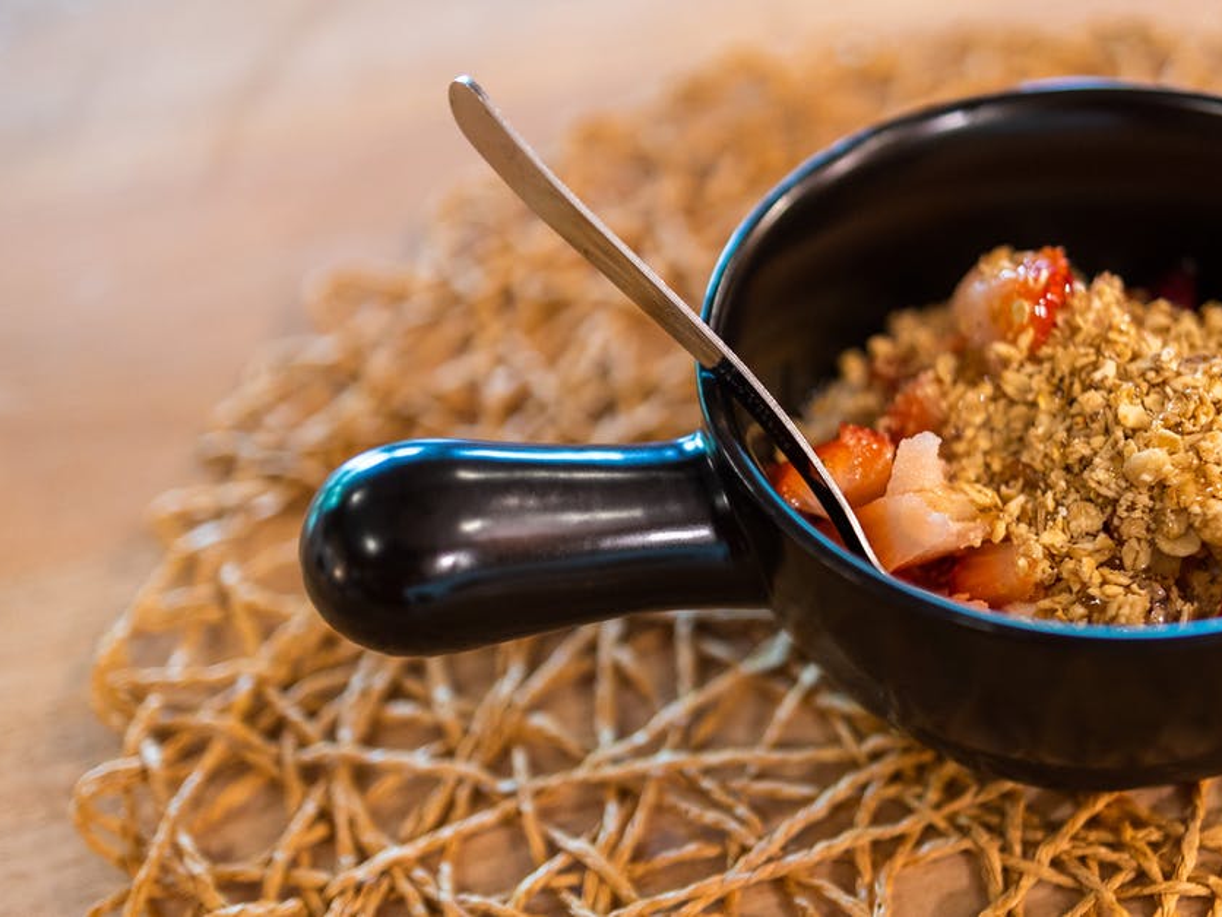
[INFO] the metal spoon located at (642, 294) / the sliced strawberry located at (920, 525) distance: 5.7 centimetres
